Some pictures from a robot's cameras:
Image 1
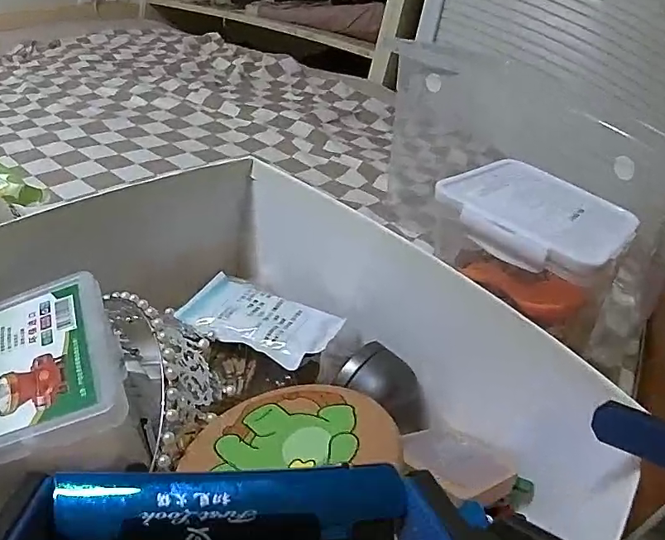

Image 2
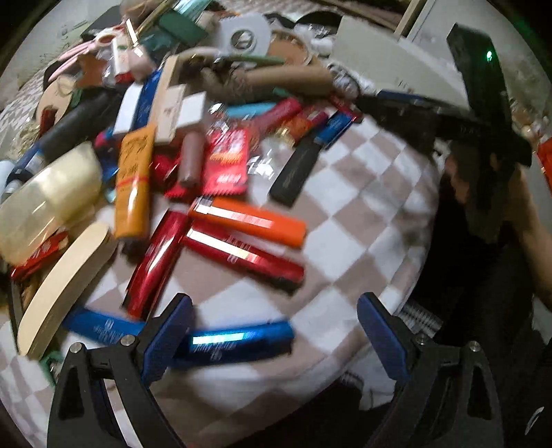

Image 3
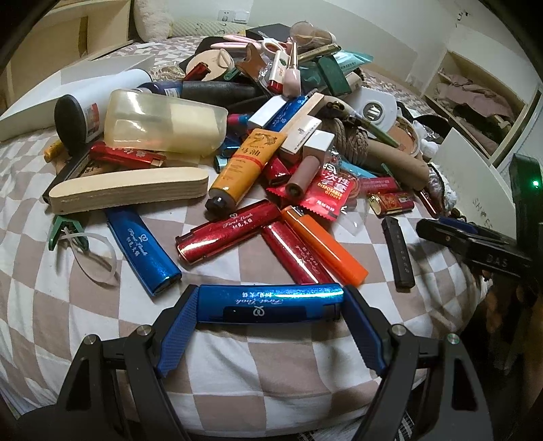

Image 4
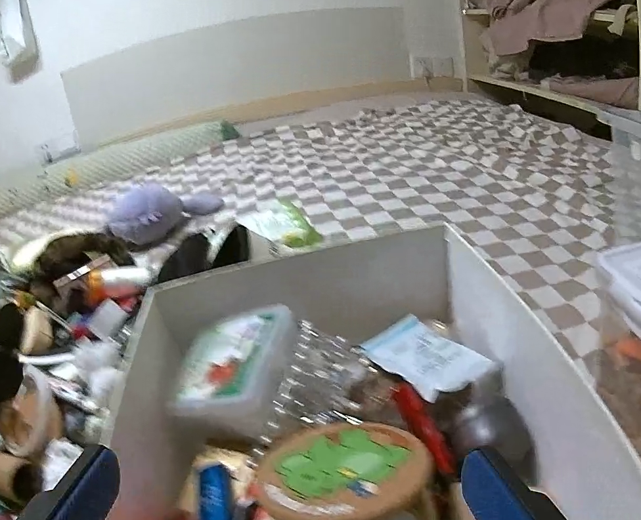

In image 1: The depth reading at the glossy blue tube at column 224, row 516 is nine centimetres.
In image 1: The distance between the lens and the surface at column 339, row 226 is thirty-two centimetres.
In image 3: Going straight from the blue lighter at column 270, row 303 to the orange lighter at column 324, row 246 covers six centimetres.
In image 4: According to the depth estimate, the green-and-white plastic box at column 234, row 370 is twenty-seven centimetres from the camera.
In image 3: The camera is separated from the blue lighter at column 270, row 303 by ten centimetres.
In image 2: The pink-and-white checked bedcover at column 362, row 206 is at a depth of seventeen centimetres.
